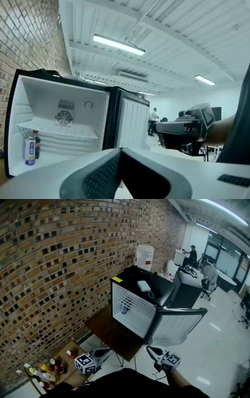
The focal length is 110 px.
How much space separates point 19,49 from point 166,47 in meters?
2.880

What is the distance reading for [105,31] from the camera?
2259mm

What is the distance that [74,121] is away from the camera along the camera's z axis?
1.894 feet

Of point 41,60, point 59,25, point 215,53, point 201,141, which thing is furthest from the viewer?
point 215,53

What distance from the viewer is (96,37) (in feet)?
6.200

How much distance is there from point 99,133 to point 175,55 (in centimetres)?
307.7

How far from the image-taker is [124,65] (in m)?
3.687

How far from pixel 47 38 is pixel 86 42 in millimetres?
1698

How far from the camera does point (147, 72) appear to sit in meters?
4.020

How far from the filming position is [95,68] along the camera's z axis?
3884 millimetres

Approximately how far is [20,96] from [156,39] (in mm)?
2667

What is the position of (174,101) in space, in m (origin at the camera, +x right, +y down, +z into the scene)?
(2.320, 0.120, 4.983)

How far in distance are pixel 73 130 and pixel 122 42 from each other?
2022 millimetres

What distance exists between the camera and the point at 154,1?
4.350ft

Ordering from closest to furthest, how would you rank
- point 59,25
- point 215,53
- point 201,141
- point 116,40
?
point 201,141
point 59,25
point 116,40
point 215,53

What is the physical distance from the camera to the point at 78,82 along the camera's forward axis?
40.8 cm

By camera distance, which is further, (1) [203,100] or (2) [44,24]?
(1) [203,100]

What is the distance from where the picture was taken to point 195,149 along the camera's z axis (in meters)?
0.284

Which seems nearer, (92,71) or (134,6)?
(134,6)

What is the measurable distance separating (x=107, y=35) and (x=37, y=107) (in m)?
2.488

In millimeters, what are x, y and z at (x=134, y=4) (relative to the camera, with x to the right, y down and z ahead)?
(178, -1599, 1484)

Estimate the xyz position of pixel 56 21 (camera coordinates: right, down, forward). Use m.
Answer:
(-1.039, -1.194, 1.267)

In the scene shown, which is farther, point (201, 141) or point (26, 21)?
point (26, 21)
